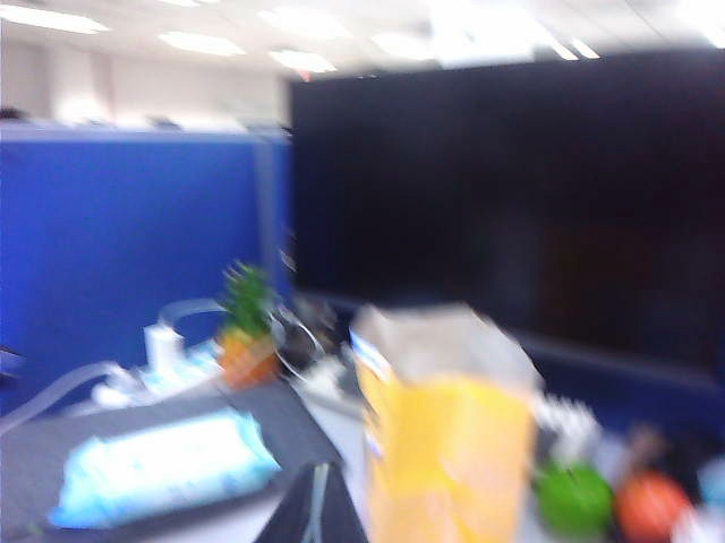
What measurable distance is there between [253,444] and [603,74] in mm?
583

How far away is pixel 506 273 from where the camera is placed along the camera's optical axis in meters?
0.65

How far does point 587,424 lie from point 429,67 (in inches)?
20.10

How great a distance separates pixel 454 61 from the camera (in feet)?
2.03

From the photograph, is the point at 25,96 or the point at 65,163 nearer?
the point at 65,163

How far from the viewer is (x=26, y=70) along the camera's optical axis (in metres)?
4.08

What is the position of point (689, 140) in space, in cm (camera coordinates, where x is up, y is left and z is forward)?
(12.5, -31.0, 50.1)

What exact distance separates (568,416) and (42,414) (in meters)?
0.79

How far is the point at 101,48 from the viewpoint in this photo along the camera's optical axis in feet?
14.38

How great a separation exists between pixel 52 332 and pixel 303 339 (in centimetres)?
39.7

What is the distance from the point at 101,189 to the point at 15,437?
38.5cm

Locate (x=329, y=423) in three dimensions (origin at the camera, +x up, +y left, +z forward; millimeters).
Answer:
(-240, 62, 802)

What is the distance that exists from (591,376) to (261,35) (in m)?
4.09

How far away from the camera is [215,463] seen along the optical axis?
0.60 metres

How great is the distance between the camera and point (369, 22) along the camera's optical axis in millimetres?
3860

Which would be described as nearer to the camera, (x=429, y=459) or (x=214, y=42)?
(x=429, y=459)

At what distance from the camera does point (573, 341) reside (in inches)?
24.48

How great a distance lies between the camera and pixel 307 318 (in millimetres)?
935

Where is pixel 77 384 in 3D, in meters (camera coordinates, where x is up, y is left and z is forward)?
(-0.187, 0.477, 0.848)

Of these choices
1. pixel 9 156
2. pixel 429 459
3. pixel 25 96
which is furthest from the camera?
pixel 25 96

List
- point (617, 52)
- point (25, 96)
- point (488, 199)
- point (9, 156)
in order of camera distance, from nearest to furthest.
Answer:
point (617, 52) < point (488, 199) < point (9, 156) < point (25, 96)

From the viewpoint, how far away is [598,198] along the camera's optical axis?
0.56m

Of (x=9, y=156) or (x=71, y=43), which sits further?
(x=71, y=43)
